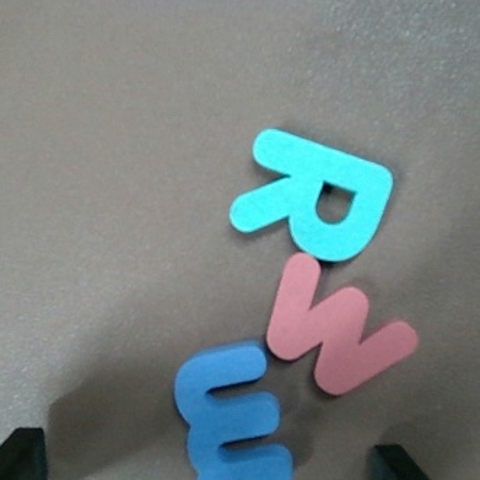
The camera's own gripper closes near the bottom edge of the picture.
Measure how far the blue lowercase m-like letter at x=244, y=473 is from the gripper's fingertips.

0.030 m

